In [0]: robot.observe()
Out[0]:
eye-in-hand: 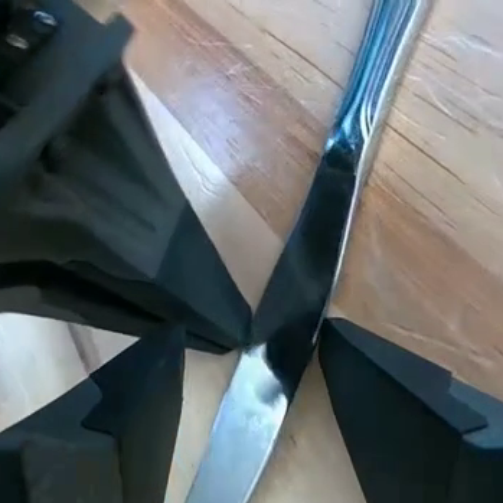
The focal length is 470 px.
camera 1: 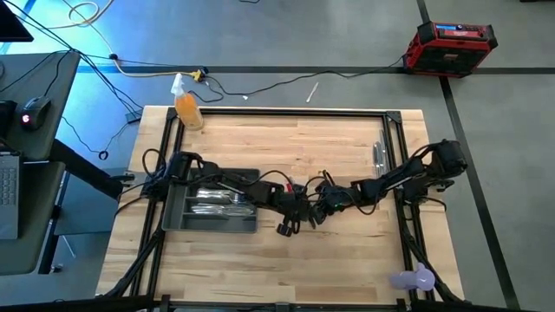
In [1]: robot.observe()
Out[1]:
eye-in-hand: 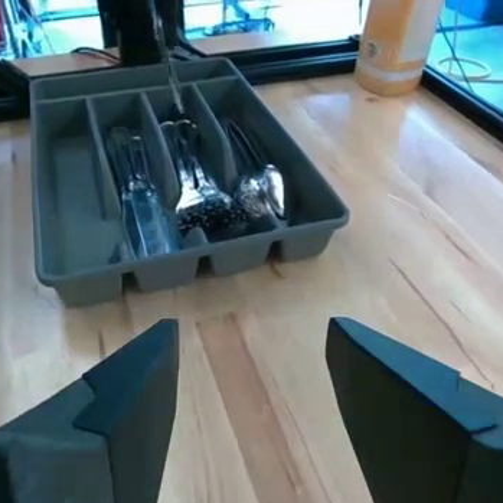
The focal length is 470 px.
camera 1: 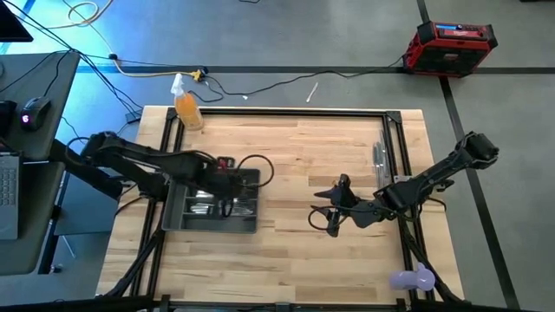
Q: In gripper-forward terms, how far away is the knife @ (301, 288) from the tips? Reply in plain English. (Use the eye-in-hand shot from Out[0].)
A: About 0.4 in along the axis.
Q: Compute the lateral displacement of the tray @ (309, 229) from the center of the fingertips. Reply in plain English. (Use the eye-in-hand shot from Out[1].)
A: 2.4 in right or so.
